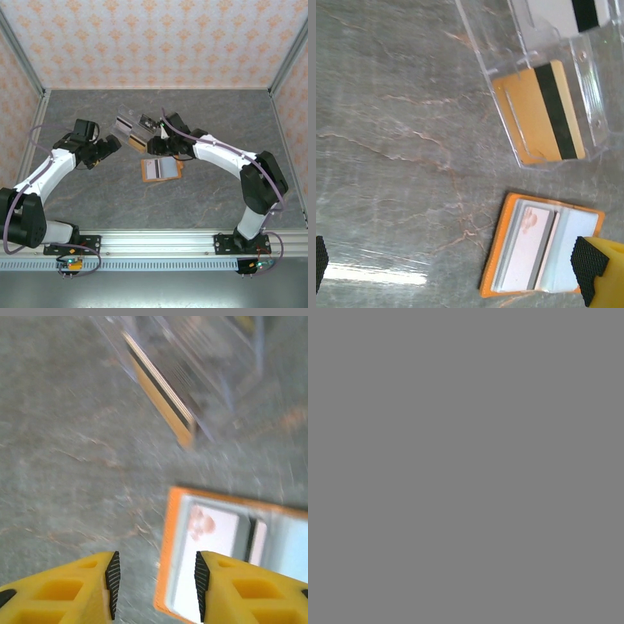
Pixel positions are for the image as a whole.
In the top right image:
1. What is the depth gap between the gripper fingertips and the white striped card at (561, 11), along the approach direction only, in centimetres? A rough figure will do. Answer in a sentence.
Along where the gripper points, the separation between its tips and the white striped card at (561, 11) is 13 cm.
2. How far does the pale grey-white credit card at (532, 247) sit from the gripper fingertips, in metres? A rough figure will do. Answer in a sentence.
The pale grey-white credit card at (532, 247) sits 0.19 m from the gripper's fingertips.
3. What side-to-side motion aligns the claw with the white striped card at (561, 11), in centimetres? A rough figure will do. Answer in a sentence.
In the left-right direction, the white striped card at (561, 11) is displaced from the claw by 8 cm to the right.
